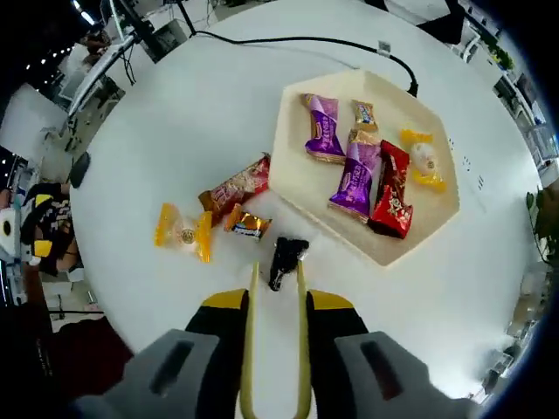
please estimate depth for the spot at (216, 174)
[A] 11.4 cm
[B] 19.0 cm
B
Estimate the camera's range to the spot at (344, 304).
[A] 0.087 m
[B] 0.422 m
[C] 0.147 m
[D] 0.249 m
A
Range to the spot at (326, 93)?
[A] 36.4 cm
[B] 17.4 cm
B
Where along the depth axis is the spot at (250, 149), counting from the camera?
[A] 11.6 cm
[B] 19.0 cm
B
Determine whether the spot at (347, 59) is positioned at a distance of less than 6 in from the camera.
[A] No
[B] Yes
A
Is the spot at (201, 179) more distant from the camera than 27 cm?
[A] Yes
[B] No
B
